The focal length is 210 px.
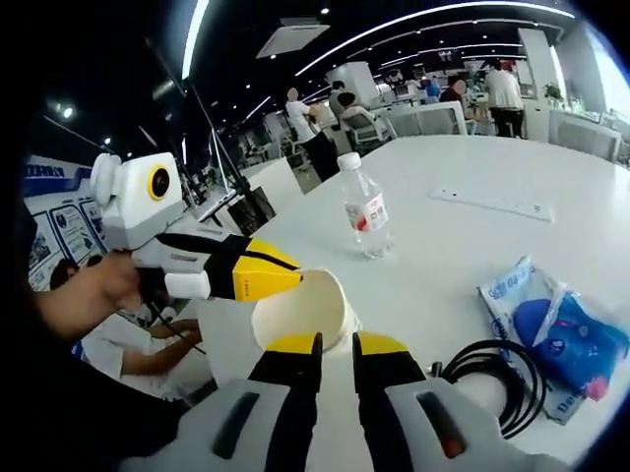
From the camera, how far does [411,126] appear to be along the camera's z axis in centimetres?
98.4

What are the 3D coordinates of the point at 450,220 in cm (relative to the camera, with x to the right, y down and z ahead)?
(23.9, -3.5, 36.6)

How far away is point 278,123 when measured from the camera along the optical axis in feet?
14.117

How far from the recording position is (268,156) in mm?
4074

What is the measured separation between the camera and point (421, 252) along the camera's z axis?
0.336 meters

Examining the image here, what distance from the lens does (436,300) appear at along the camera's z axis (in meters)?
0.254

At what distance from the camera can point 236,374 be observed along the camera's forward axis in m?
0.262

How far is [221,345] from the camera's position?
32.3 cm

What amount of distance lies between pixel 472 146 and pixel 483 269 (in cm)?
64.9

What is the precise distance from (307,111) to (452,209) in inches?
102.70

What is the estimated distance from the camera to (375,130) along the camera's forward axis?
2638 millimetres

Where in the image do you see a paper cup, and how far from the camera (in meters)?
(300, 313), 0.143 meters

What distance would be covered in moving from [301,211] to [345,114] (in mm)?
2699

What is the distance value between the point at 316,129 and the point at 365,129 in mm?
765

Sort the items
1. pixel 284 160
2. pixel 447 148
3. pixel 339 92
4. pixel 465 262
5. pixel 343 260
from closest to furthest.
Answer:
pixel 465 262
pixel 343 260
pixel 447 148
pixel 284 160
pixel 339 92

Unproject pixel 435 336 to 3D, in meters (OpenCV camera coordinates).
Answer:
(0.130, 0.123, 0.213)

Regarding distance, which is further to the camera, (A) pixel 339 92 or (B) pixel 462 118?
(A) pixel 339 92

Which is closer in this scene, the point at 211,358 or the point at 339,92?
the point at 211,358
